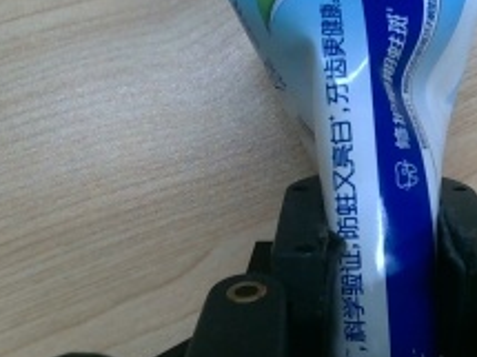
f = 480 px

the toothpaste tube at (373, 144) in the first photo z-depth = 7.1 centimeters
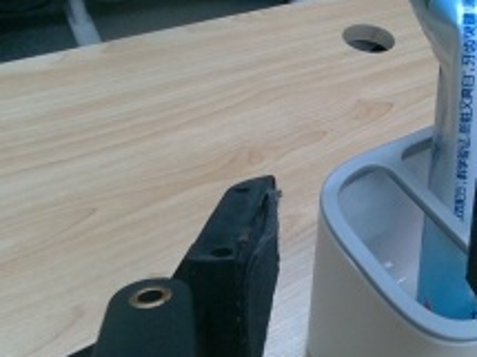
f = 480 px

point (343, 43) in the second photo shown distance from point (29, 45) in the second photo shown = 134.2 centimeters
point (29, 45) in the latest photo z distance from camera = 155.1 centimeters
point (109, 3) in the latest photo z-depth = 172.5 centimeters
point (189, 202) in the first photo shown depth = 13.0 centimeters
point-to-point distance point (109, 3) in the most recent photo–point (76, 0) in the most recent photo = 21.7 centimeters
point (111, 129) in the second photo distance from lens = 35.4 centimeters
